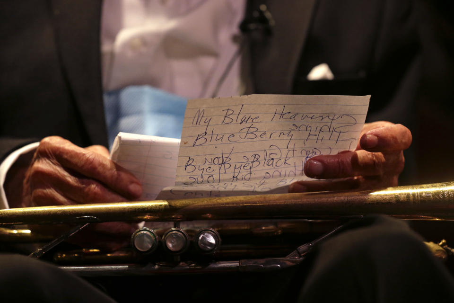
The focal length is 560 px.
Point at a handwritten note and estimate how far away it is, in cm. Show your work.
Location: (260, 141)
Edge pixels: (160, 194), (367, 110)
Size in the image = √((367 - 160)² + (194 - 110)²) = 223 px
Actual size ≈ 17.5 cm
Distance = focal length · actual size / size in the image = 560 · 17.5 / 223 = 43.9 cm
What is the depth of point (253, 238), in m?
0.511
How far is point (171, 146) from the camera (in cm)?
46.5
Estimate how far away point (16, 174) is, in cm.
58.8
